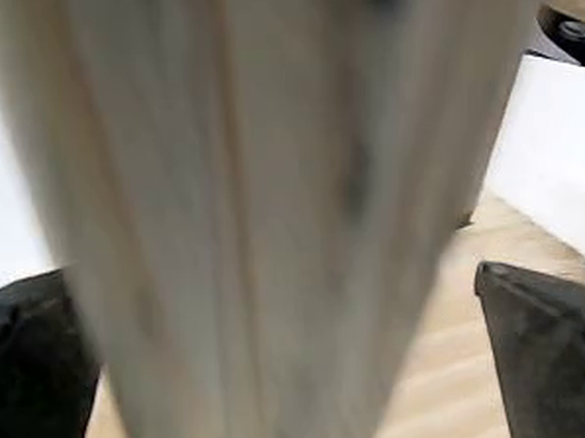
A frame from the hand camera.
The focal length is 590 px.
How far back from the lens is the spot at (572,321)? [centimeters] Answer in a sentence.

In camera coordinates, the spot at (572,321) has a depth of 6.9 cm.

What's the distance to the spot at (42,336) from the camera position? [centimeters] Answer in a sentence.

In this image, the depth of the spot at (42,336) is roughly 7.1 cm.

Camera-to-spot at (542,307) range? [centimeters] Answer in a sentence.

From where the picture was taken, the spot at (542,307) is about 7.5 cm away.

Say the depth of the spot at (75,415). [centimeters] Answer in a sentence.

Looking through the camera, the spot at (75,415) is about 7.8 cm away.

Tell me the distance between the spot at (542,307) and the spot at (50,327). [centimeters] Answer in a sentence.

The distance from the spot at (542,307) to the spot at (50,327) is 6.1 cm.

What's the distance from my viewpoint to the spot at (50,327)? [centimeters] Answer in a sentence.

The distance between the lens and the spot at (50,327) is 7.2 cm.

What's the straight distance from the spot at (42,336) over to the spot at (75,415)? [centimeters] Answer in a sentence.

The estimated distance from the spot at (75,415) to the spot at (42,336) is 1.3 cm.

